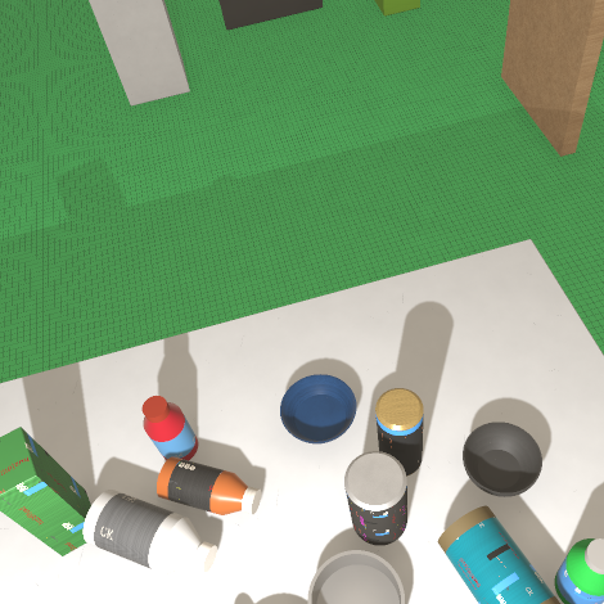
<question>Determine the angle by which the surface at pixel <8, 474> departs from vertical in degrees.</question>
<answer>~90 deg</answer>
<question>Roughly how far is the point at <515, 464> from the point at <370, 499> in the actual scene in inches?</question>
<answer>~8.9 inches</answer>
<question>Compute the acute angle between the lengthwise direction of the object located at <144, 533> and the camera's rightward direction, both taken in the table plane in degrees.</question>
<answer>~23 deg</answer>
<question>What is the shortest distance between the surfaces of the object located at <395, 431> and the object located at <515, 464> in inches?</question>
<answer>~1.9 inches</answer>
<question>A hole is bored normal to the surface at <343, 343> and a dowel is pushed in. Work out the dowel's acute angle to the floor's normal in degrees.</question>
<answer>~0 deg</answer>
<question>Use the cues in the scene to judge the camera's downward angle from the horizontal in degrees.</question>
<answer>~52 deg</answer>
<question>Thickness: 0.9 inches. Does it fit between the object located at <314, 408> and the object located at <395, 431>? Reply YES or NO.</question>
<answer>YES</answer>
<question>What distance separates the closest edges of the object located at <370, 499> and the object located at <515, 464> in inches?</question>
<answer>~3.1 inches</answer>
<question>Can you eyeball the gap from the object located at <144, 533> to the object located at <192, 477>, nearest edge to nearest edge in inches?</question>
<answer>~0.5 inches</answer>
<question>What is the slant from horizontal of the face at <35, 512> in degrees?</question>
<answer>~90 deg</answer>
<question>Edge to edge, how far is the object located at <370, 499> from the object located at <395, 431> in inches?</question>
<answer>~0.9 inches</answer>
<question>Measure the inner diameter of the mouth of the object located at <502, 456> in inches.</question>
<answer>~3.5 inches</answer>
